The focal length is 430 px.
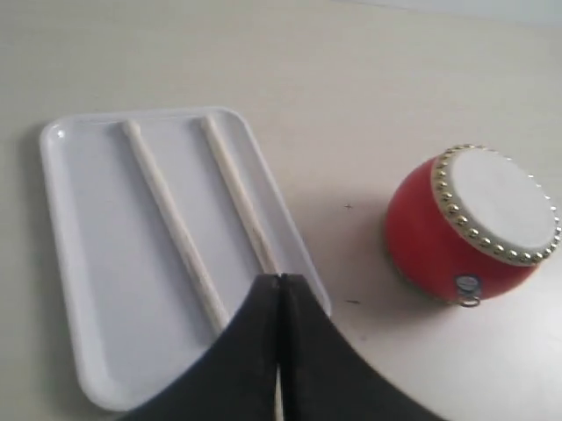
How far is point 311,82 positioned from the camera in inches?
21.80

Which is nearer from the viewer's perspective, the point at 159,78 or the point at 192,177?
the point at 192,177

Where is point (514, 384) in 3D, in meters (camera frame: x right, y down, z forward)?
(0.210, 0.173, 0.391)

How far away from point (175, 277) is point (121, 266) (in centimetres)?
4.2

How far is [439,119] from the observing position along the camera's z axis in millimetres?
595

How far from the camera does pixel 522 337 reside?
1.393 ft

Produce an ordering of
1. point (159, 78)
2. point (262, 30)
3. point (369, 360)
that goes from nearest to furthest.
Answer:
1. point (369, 360)
2. point (159, 78)
3. point (262, 30)

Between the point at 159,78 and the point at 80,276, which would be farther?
the point at 159,78

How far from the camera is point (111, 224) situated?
0.358 metres

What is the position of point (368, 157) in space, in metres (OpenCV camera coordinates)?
(0.104, -0.040, 0.506)

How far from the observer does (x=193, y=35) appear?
0.532m

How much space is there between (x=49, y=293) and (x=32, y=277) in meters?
0.018

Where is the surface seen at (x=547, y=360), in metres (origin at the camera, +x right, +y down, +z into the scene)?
(0.257, 0.162, 0.418)

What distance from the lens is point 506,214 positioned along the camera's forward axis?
35.8cm

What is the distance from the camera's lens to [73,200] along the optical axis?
0.358 m

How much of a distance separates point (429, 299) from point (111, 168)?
1.050 feet

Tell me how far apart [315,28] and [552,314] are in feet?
1.526

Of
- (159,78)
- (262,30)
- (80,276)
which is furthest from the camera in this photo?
(262,30)

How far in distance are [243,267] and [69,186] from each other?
16.1 centimetres

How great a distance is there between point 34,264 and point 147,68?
0.804 feet

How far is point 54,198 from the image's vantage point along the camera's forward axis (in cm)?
34.9

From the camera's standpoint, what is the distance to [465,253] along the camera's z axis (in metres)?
0.348

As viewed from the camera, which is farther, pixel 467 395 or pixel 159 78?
pixel 159 78
